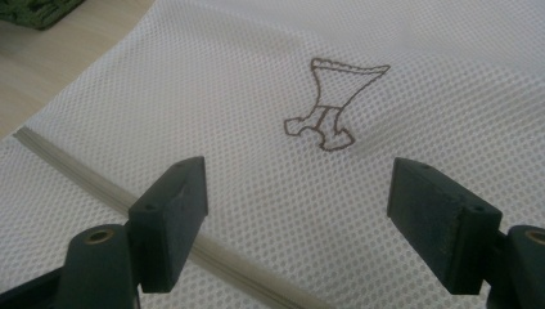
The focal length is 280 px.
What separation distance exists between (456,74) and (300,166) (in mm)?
129

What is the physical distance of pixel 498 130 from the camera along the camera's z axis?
175mm

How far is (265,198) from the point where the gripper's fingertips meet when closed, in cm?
5.5

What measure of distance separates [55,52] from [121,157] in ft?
0.454

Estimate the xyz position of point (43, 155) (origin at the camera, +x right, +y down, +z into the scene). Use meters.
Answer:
(-0.152, 0.001, 0.184)

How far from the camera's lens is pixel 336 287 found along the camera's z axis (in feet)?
0.449

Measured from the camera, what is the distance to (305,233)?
0.496 feet

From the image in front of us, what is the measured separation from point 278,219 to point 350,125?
0.256 feet

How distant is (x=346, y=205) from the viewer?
6.24 inches

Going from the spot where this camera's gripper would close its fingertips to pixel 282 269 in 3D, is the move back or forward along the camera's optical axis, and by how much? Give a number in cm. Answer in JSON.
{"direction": "forward", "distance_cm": 3.0}

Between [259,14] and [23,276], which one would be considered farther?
[259,14]

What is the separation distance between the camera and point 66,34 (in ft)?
0.820

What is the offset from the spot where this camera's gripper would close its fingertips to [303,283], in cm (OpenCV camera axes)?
(0.7, 5.8, 2.6)

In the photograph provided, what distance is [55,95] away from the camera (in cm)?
21.2

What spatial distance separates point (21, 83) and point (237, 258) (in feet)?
0.737

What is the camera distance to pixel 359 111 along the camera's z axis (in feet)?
0.615

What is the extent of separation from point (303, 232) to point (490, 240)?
94 millimetres

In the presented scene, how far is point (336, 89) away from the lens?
20.1cm

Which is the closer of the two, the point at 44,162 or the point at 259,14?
the point at 44,162

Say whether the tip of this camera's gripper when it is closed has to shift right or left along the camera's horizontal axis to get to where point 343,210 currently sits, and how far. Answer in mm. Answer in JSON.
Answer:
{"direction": "right", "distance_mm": 32}

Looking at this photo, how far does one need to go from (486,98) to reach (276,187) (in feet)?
0.493

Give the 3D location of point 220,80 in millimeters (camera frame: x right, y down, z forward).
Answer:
(-39, -56, 212)

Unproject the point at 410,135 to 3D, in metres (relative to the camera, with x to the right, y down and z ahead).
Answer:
(0.089, -0.012, 0.179)

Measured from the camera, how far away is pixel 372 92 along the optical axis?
19.5 centimetres
